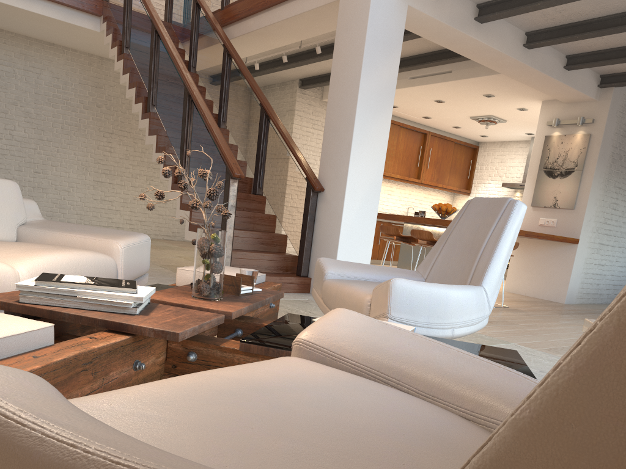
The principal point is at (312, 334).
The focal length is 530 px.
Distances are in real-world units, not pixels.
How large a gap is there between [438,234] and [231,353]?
5449mm

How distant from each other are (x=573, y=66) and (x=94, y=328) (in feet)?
21.9

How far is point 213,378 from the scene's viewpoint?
1.01 meters

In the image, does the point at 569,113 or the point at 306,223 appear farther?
the point at 569,113

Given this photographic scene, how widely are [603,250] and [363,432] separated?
27.3ft

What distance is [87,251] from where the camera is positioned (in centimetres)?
288

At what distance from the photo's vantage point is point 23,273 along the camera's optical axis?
2403 mm

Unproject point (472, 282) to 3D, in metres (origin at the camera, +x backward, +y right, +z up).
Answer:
(-2.89, 0.86, 0.28)

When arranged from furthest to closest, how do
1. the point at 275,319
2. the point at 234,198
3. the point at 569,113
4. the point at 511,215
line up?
the point at 569,113 → the point at 234,198 → the point at 275,319 → the point at 511,215

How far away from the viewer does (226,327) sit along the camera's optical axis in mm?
2241

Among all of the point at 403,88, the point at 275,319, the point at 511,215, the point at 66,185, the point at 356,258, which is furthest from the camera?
the point at 66,185

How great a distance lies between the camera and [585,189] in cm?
732

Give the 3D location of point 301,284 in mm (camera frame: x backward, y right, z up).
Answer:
(-5331, -119, 489)

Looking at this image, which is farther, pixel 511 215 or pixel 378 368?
pixel 511 215

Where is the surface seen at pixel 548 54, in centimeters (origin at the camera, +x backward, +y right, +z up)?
(-625, 276, 328)

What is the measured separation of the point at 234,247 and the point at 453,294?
319 cm

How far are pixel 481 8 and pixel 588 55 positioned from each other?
1.80 meters

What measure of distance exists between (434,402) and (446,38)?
5.66m

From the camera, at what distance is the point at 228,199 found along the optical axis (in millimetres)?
4687

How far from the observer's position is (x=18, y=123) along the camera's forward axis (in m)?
8.19

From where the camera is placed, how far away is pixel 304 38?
650 cm

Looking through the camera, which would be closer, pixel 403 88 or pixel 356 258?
pixel 356 258

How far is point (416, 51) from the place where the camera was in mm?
7016
